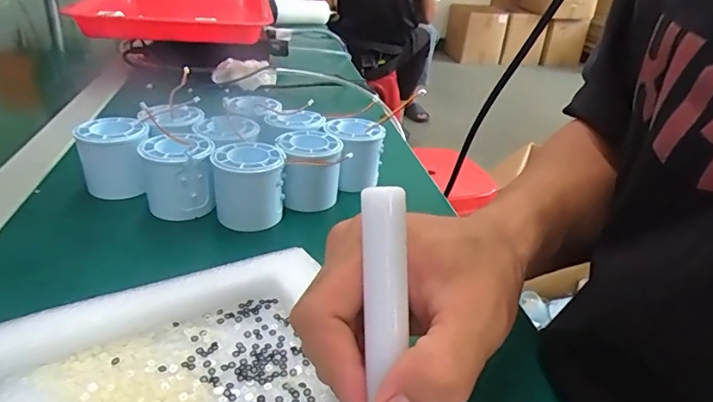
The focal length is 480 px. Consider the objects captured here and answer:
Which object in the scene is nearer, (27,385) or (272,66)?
(27,385)

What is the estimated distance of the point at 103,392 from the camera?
0.211 m

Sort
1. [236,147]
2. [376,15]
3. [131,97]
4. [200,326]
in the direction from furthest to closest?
1. [376,15]
2. [131,97]
3. [236,147]
4. [200,326]

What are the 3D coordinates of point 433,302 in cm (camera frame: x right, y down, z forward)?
(2.9, 3.7, 17.9)

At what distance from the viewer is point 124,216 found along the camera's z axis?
37.7 centimetres

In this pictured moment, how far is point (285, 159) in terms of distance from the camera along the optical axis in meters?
0.367

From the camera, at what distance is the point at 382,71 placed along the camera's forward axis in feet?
5.955

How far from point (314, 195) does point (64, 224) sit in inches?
7.36

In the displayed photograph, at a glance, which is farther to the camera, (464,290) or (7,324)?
(7,324)

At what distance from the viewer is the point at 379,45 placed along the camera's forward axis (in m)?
1.741

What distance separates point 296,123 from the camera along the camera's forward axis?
429 millimetres

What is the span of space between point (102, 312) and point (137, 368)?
36 millimetres

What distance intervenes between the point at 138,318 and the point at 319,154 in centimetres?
18.6

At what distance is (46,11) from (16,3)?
0.316 ft

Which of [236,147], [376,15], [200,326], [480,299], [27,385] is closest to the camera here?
[480,299]

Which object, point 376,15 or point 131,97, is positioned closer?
point 131,97

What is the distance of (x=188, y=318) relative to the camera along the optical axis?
0.258 metres

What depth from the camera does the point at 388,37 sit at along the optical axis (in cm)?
173.0

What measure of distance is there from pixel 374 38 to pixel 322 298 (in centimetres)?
166.9

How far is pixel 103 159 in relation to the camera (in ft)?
1.292

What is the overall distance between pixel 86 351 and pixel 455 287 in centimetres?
18.0

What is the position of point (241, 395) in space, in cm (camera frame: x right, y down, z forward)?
(-5.3, 8.9, 22.0)

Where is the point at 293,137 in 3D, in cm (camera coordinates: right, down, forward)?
(-5.3, -5.3, 40.6)
